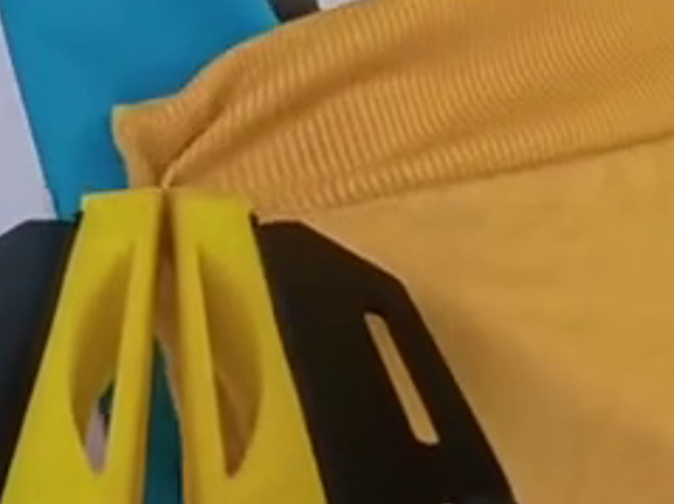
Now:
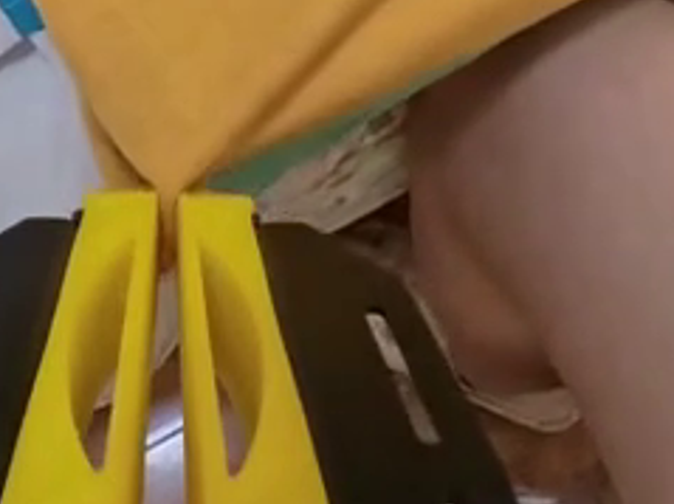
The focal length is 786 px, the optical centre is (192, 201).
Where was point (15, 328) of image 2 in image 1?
on the gripper
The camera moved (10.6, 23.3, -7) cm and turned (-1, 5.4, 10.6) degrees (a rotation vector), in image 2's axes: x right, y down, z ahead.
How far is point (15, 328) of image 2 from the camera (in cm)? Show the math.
Same point in image 1: it moves with the camera, so can't triangulate
Depth by eye: about 9.4 cm
